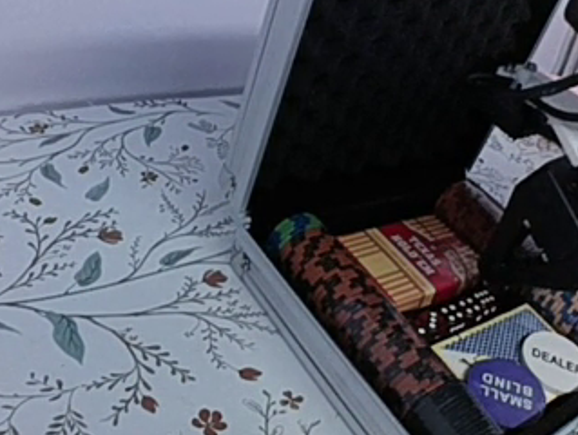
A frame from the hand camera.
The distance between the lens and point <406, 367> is 28.8 centimeters.
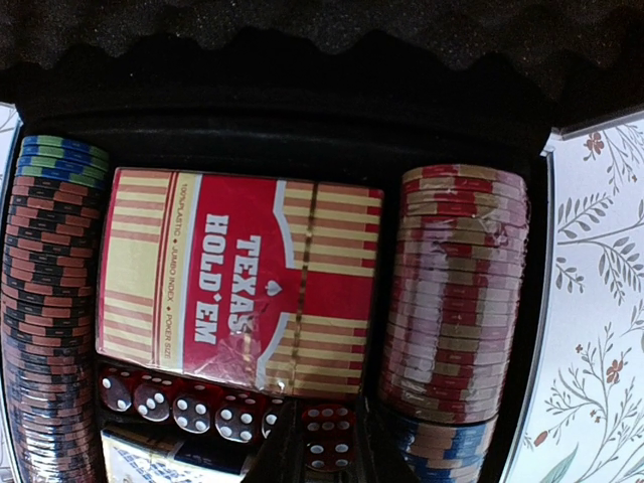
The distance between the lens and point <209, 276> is 9.8 centimeters.
